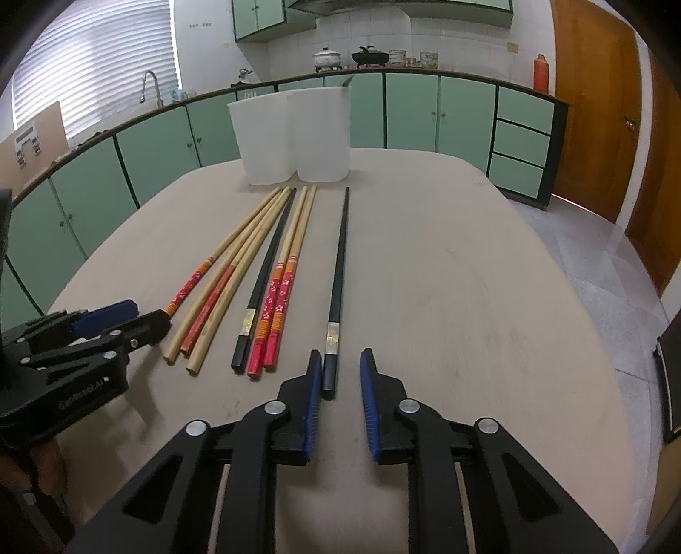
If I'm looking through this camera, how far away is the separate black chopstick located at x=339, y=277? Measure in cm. 17.1 centimeters
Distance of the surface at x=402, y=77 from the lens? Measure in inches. 47.9 inches
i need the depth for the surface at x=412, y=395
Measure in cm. 11.1 centimeters
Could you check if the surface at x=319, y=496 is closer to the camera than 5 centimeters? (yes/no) no
